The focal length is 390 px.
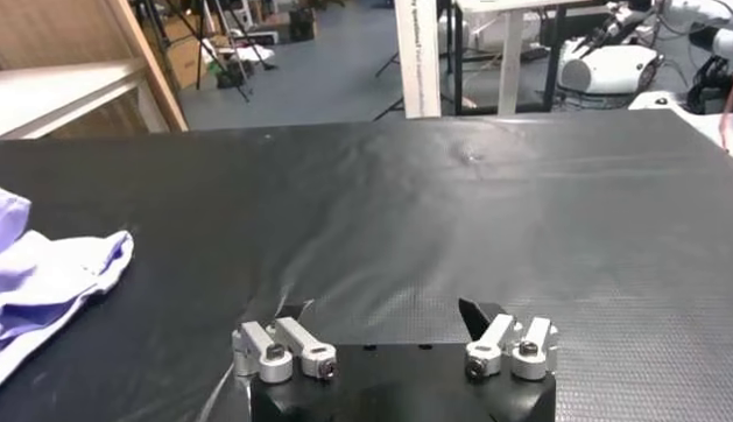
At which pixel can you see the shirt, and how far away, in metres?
(54, 282), 0.310 metres

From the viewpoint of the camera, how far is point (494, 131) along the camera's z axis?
18.79 inches

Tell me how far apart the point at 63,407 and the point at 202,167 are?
0.32 metres

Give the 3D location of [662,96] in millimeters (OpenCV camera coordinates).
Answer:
(1291, -500, 1652)

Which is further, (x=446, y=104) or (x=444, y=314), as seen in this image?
(x=446, y=104)

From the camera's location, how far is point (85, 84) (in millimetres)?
1015

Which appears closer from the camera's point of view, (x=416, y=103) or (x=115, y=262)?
(x=115, y=262)

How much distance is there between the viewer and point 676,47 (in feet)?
9.26

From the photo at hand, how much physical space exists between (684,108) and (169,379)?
6.655 feet

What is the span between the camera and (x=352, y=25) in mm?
5160

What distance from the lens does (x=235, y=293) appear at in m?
0.31

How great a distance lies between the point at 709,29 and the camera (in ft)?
4.61

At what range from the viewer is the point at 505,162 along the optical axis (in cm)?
41.6

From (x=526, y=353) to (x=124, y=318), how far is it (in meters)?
0.30

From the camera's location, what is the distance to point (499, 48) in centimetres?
337.0

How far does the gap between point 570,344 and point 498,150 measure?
0.828ft

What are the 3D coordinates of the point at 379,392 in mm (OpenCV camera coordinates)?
(5, 65, 136)

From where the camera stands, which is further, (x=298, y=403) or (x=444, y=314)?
(x=444, y=314)
